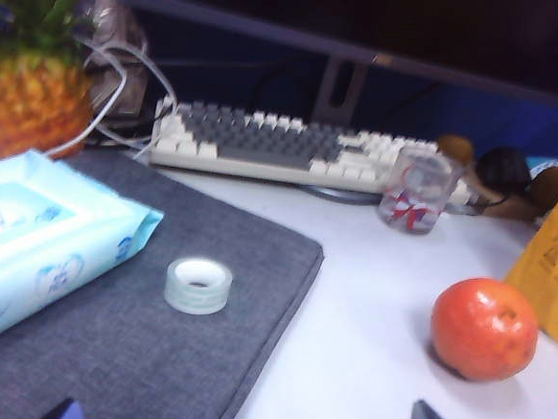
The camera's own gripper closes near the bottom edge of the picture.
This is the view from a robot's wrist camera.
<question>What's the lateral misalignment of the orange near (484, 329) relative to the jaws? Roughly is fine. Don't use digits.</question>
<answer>right by fifteen centimetres</answer>
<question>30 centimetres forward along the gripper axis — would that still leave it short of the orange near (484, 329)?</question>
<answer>no</answer>
